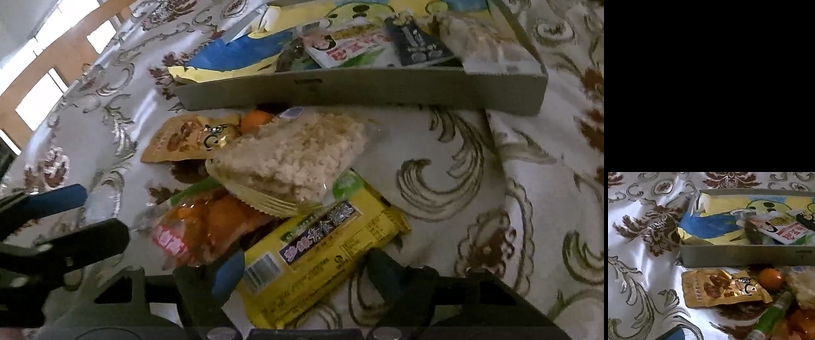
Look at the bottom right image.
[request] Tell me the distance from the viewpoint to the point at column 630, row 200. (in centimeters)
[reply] I'd say 45 cm.
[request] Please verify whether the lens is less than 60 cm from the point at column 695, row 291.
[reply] Yes
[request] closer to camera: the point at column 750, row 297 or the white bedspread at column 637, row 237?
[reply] The point at column 750, row 297 is nearer.
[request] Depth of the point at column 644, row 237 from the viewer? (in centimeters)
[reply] Looks like 32 cm.
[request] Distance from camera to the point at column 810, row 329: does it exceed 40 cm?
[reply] No
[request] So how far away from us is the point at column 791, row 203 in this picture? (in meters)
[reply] Around 0.47 m.
